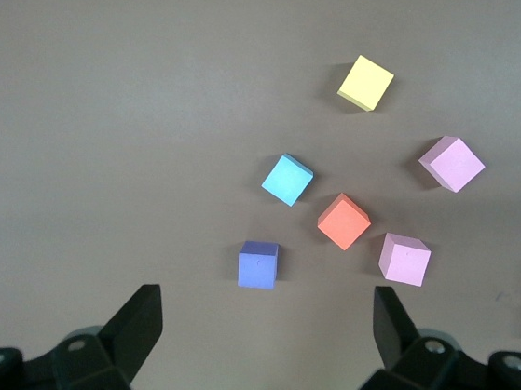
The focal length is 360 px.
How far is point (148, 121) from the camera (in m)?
0.634
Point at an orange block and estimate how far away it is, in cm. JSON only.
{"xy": [344, 221], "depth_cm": 57.8}
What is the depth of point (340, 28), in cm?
59.6
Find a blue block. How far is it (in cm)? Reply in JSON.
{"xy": [290, 176], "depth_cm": 57.5}
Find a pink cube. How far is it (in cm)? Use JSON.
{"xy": [449, 161], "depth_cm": 55.6}
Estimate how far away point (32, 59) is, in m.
0.630
